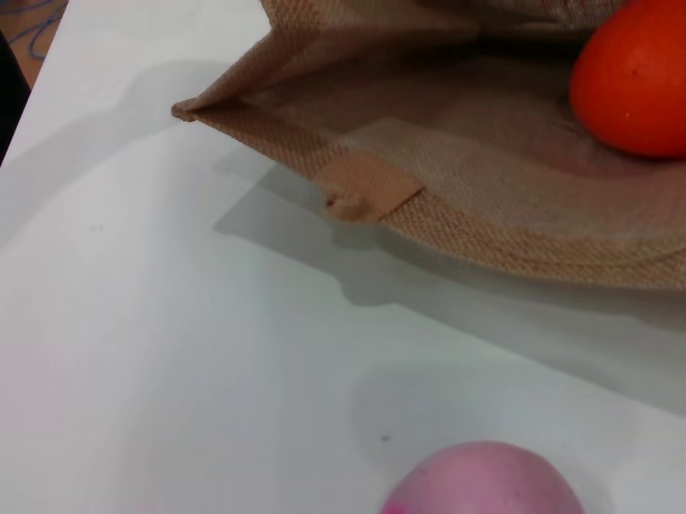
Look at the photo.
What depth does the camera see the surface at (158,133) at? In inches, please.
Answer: Approx. 16.3 inches
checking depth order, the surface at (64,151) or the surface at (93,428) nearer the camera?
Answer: The surface at (93,428)
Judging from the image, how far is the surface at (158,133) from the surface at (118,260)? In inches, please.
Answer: Approx. 4.5 inches
